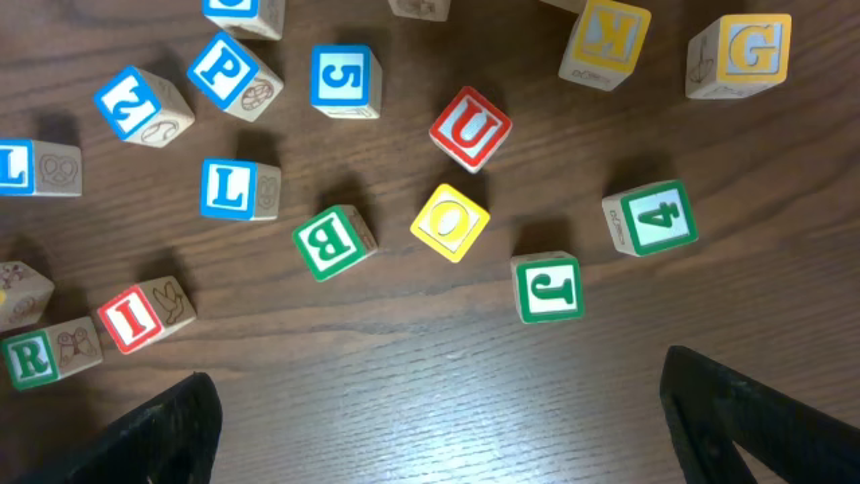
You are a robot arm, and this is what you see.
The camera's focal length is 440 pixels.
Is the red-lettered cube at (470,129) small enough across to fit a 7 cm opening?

Yes.

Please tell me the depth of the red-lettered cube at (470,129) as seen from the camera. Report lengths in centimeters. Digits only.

21.2

